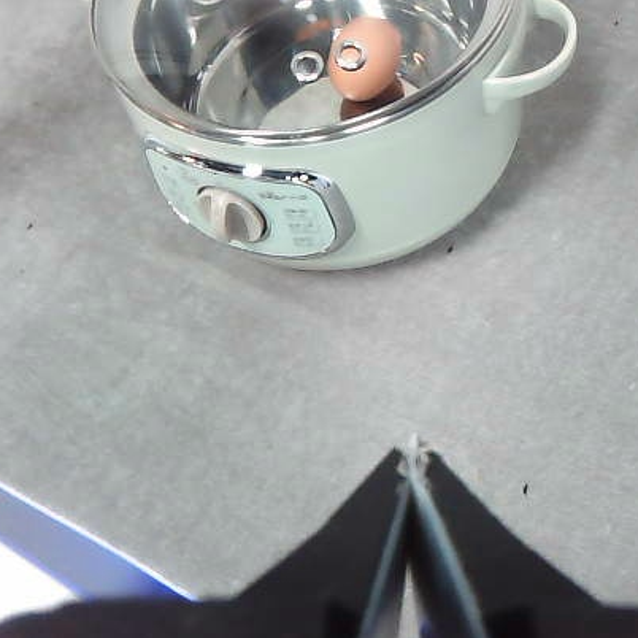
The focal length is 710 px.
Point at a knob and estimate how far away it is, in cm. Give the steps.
Position in the image: (235, 218)
Edge pixels: (203, 215), (262, 215)
Size in pixels = 262 − 203 = 59 px
Physical size ≈ 3.3 cm
Distance = focal length × physical size / size in pixels = 710 × 3.3 / 59 = 39.7 cm
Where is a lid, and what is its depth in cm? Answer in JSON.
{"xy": [218, 46], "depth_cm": 46.7}
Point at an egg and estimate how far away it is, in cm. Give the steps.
Position in the image: (365, 54)
Edge pixels: (356, 100), (373, 17)
Size in pixels = √((373 − 356)² + (100 − 17)²) = 85 px
Physical size ≈ 4.8 cm
Distance = focal length × physical size / size in pixels = 710 × 4.8 / 85 = 40.1 cm
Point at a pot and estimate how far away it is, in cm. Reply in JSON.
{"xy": [308, 178], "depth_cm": 36.6}
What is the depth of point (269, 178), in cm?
36.5
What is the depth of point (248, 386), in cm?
43.9
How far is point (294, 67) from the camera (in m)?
0.497
